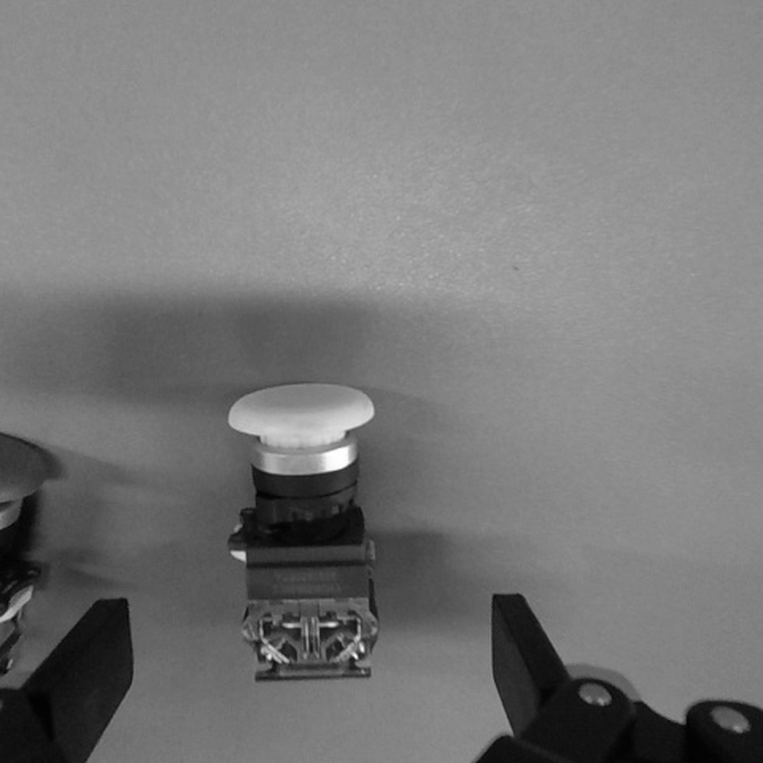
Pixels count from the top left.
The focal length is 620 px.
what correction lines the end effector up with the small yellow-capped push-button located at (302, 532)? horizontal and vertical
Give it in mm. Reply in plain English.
Move the gripper 2 mm to the left and 18 mm up.
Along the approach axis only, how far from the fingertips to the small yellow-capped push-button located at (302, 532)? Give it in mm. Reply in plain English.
7 mm along the approach axis.
